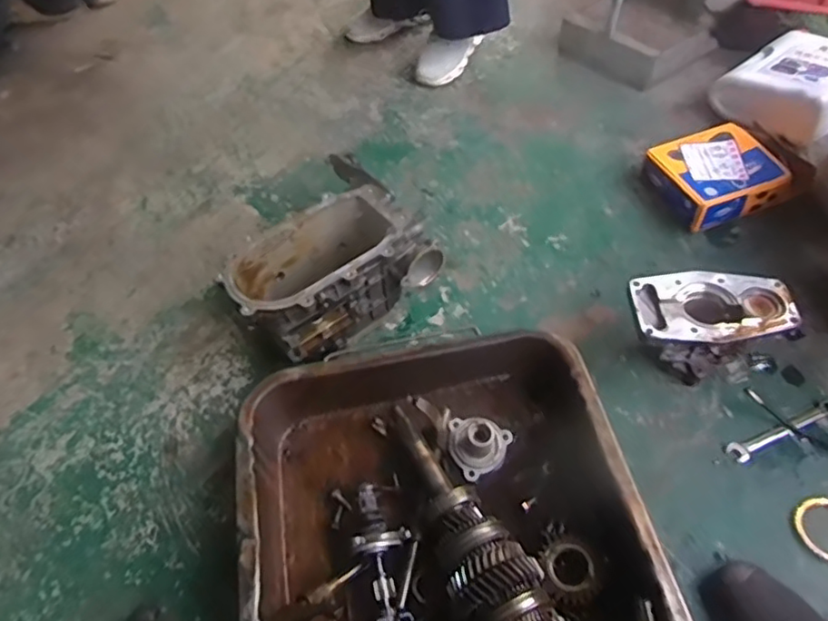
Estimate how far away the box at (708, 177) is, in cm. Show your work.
Opposite edges: (661, 197), (776, 155)
Actual span ≈ 21.7 cm
Span in the image = sqrt((776 - 661)^2 + (197 - 155)^2) = 122 px
Focal length ≈ 610 px
Depth = focal length * actual span / span in the image = 610 * 21.7 / 122 = 108.5 cm
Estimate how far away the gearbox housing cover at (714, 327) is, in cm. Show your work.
Opposite edges: (636, 327), (801, 327)
Actual span ≈ 23.2 cm
Span in the image = 801 - 636 = 165 px
Depth = focal length * actual span / span in the image = 610 * 23.2 / 165 = 85.8 cm
